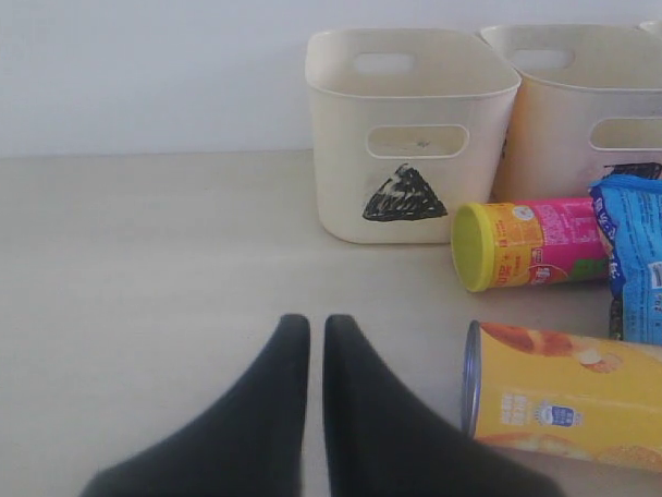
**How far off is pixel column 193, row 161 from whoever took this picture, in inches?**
I'd say 25.1 inches.

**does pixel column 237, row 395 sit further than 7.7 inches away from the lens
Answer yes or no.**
No

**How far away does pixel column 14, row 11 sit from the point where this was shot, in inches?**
Pixel column 14, row 11 sits about 21.4 inches away.

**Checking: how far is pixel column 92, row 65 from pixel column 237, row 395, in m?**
Approximately 0.604 metres.

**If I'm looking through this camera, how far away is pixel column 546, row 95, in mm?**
Maybe 442 millimetres.

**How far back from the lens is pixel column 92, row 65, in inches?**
That's 23.0 inches.

